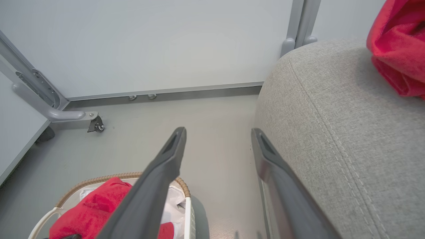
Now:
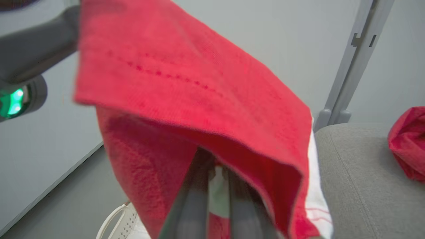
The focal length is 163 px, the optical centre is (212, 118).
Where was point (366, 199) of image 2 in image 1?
[343, 140]
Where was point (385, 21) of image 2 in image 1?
out of view
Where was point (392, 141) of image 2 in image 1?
[376, 44]
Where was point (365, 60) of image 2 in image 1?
out of view
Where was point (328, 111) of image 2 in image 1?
[292, 40]
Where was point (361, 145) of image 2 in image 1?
[330, 64]
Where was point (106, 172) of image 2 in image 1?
[53, 169]
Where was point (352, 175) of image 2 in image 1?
[321, 108]
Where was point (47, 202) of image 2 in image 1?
out of view
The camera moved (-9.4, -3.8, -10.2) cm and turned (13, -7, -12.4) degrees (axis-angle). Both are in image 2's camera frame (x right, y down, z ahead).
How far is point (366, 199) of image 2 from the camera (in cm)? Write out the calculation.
In image 1: (343, 140)
Lens distortion: too large to triangulate
Depth: about 22.9 cm
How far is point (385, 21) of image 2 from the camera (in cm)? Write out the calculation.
In image 1: out of view, so can't triangulate
Depth: about 43.3 cm
